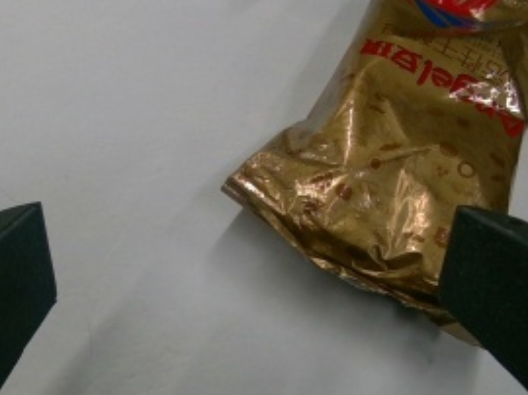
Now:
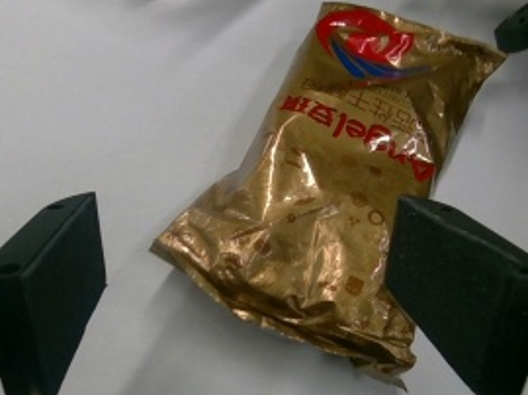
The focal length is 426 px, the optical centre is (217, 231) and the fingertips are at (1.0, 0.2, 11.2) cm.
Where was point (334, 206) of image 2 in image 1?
[421, 155]
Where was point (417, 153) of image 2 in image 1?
[507, 107]
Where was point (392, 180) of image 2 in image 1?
[481, 133]
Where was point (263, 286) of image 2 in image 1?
[342, 234]
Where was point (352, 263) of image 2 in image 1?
[441, 214]
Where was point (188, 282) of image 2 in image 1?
[263, 224]
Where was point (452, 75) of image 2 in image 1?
out of view
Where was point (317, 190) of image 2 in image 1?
[403, 136]
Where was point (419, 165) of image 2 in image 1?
[509, 120]
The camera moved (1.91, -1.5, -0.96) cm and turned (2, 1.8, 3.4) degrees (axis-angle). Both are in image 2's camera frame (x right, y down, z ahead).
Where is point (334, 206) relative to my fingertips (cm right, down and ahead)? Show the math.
Match in image 1: (421, 155)
Lens distortion: small
Corrected for the turn = (421, 155) rotated by (-2, -1.8, -3.4) degrees = (399, 160)
Disparity in x = 399 − 334 = 65 px
Pixels from centre = 399 − 217 = 182 px
Depth = (focal length × move right − pixels from centre × move ahead) / disparity = (426 × 1.91 − 182 × (-0.96)) / 65 = (813.66 − (-174.72)) / 65 = 988.38 / 65 = 15.2 cm
Right of the camera = (x − centre x) × depth / focal length = (334 − 217) × 15.2 / 426 = 4.2 cm
Down from the camera = (y − centre y) × depth / focal length = (206 − 231) × 15.2 / 426 = -0.9 cm
Offset = (right, down, depth) − fingertips = (4.2, -0.9, 15.2) − (1.0, 0.2, 11.2) = (3.2, -1.1, 4.0) cm
Between the fingers? no
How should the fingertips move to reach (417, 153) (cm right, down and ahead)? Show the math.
Match in image 1: (507, 107)
Lens distortion: small
Corrected for the turn = (507, 107) rotated by (-2, -1.8, -3.4) degrees = (478, 109)
Disparity in x = 478 − 417 = 61 px
Pixels from centre = 478 − 217 = 261 px
Depth = (focal length × move right − pixels from centre × move ahead) / disparity = (426 × 1.91 − 261 × (-0.96)) / 61 = (813.66 − (-250.56)) / 61 = 1064.22 / 61 = 17.4 cm
Right of the camera = (x − centre x) × depth / focal length = (417 − 217) × 17.4 / 426 = 8.2 cm
Down from the camera = (y − centre y) × depth / focal length = (153 − 231) × 17.4 / 426 = -3.2 cm
Offset = (right, down, depth) − fingertips = (8.2, -3.2, 17.4) − (1.0, 0.2, 11.2) = (7.2, -3.4, 6.2) cm
Between the fingers? no
